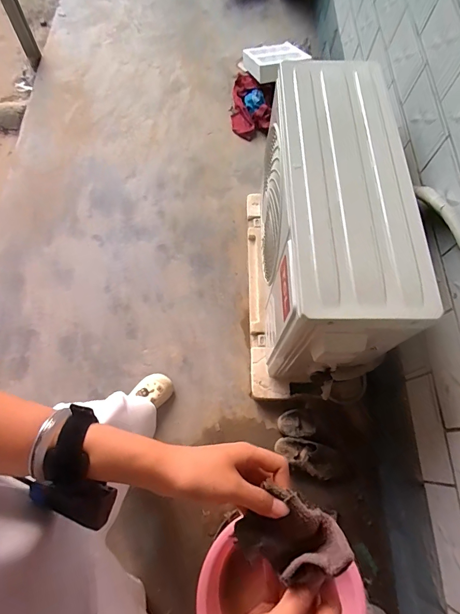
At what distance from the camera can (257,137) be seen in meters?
1.715

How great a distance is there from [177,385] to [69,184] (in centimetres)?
93.9

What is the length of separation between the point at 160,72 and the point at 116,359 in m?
1.705

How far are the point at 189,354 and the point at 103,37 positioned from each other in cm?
215.3

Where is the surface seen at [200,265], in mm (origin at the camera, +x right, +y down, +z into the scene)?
(-121, -169, 1431)

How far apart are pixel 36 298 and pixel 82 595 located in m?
1.204

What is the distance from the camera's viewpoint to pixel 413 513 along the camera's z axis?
1.020 metres

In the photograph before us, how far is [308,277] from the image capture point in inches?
29.26

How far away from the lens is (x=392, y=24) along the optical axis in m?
1.247

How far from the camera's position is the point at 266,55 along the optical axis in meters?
1.879

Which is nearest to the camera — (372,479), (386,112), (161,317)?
(386,112)

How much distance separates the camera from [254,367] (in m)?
1.216

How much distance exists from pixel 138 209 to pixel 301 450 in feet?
3.673

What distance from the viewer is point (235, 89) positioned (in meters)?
1.888

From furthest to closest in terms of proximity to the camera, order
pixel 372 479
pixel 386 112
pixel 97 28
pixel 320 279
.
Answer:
pixel 97 28 > pixel 372 479 > pixel 386 112 > pixel 320 279

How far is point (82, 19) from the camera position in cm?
211.5

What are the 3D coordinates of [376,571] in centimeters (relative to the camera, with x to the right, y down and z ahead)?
(42.3, 76.1, 103.0)

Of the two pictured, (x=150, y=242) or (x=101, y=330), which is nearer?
(x=101, y=330)

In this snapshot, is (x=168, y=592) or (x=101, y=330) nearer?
(x=168, y=592)

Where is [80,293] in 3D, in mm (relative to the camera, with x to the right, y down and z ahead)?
(-573, -51, 1351)

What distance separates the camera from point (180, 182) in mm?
1564

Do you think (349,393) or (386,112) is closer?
(386,112)

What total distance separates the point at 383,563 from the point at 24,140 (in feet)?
7.186
